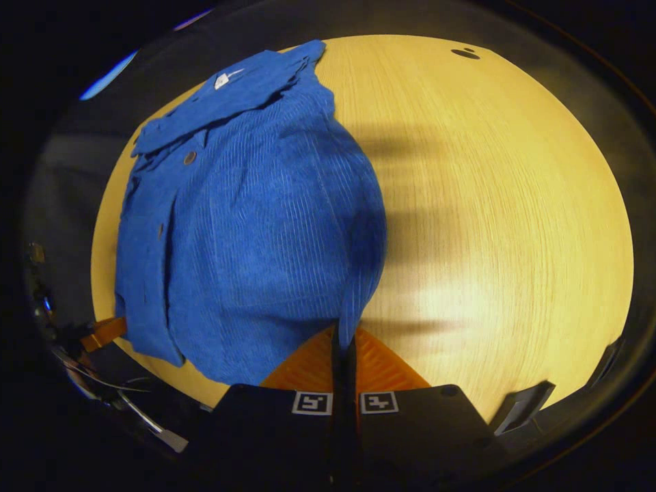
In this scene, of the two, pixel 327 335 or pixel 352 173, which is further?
pixel 352 173

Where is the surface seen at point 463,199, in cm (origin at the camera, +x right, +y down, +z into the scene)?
(9.8, -3.9, 13.5)

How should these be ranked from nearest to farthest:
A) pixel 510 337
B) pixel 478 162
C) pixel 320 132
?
pixel 510 337 → pixel 478 162 → pixel 320 132

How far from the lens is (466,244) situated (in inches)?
5.09

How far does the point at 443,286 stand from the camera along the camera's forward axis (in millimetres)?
129

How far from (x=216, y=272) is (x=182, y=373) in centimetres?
18.0

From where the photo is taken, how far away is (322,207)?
15.2 centimetres

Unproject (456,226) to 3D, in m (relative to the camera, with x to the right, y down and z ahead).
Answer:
(0.090, -0.016, 0.133)

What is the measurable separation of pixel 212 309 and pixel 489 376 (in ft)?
0.778

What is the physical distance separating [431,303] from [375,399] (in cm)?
9.0

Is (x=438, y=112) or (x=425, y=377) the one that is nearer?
(x=425, y=377)

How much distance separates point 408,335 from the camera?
13.0cm

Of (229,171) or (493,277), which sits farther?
(229,171)

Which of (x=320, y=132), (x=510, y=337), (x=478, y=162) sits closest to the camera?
(x=510, y=337)

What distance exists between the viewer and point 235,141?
18.0cm

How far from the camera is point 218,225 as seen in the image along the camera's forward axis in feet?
0.566

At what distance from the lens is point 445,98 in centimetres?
15.4

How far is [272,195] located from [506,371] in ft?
0.810

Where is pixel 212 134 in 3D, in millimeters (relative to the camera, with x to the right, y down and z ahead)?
(-146, -158, 211)

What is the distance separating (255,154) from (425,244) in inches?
6.60

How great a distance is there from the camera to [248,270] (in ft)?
0.521

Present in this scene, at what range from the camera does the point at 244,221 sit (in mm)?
167

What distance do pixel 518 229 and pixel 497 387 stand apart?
0.481 feet
